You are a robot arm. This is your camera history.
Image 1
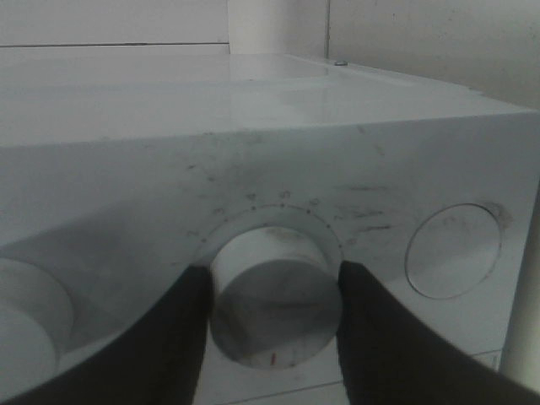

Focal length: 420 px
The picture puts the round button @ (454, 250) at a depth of 14.0 cm.
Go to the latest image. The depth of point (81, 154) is 10.4 cm.
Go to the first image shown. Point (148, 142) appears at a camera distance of 10.7 cm.
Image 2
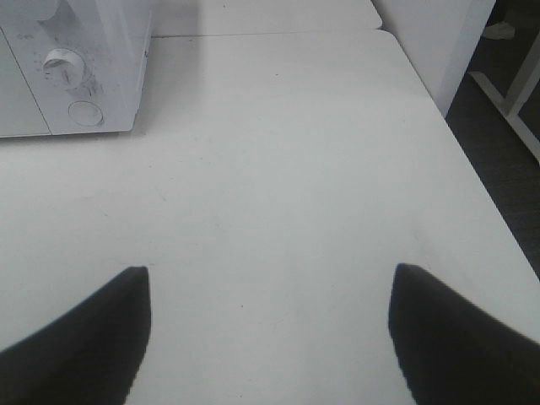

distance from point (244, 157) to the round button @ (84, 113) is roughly 18.8 cm
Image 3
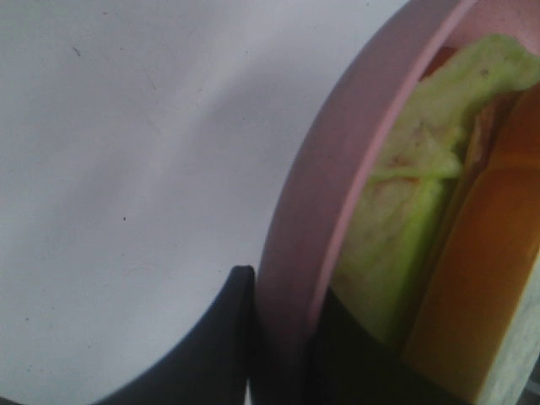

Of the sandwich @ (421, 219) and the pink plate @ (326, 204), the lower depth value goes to the pink plate.
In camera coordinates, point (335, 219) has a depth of 7.5 cm.
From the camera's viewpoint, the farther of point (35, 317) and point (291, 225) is point (35, 317).
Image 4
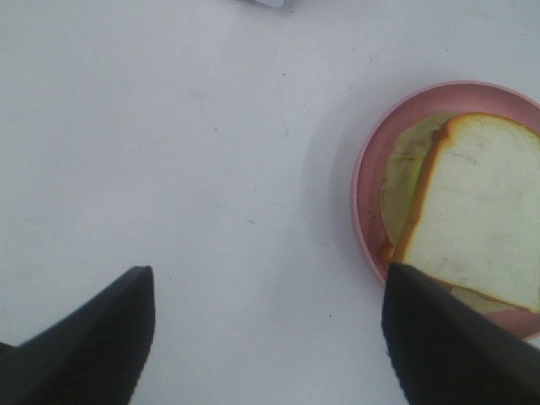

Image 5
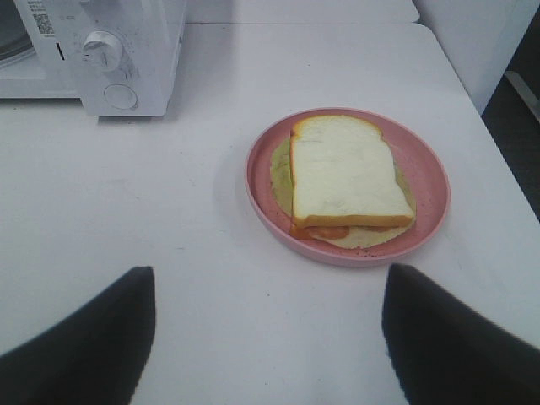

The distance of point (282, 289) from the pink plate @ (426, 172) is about 20.5 cm.
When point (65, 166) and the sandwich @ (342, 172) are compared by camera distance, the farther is point (65, 166).
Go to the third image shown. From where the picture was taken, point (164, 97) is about 26.1 cm away.
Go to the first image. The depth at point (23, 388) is 10.3 cm.
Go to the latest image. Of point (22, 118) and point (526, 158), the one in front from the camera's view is point (22, 118).
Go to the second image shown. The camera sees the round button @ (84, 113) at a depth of 47.9 cm.
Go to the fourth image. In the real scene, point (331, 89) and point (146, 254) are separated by 20.8 cm, point to point.
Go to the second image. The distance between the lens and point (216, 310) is 37.6 cm.
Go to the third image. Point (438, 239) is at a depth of 11.1 cm.
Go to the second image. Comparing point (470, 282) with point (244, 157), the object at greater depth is point (244, 157).
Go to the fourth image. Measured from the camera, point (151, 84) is 35.3 cm away.
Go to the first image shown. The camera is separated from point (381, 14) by 27.1 cm.
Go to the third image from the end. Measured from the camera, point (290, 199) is 8.7 cm away.
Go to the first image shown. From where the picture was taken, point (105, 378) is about 6.6 cm away.
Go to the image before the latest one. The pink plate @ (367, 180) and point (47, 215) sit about 25.3 cm from each other.
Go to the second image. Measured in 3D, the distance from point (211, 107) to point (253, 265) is 25.1 cm.
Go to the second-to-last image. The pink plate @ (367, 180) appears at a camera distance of 34.7 cm.
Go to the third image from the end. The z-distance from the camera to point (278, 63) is 31.2 cm.
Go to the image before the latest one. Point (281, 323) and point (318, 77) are 21.0 cm apart.
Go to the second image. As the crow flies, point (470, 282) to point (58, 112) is 46.6 cm.
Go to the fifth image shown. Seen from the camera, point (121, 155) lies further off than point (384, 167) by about 7.4 cm.
